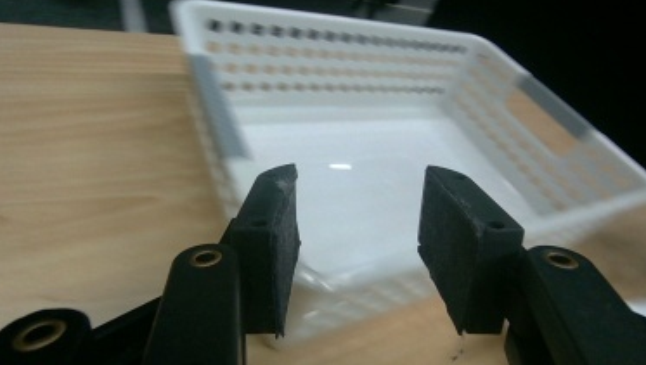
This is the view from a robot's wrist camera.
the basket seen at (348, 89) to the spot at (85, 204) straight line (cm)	23
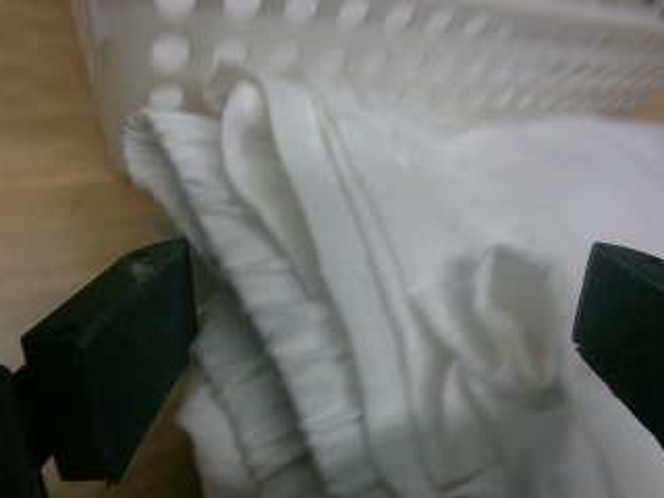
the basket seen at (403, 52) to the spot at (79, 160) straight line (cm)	11
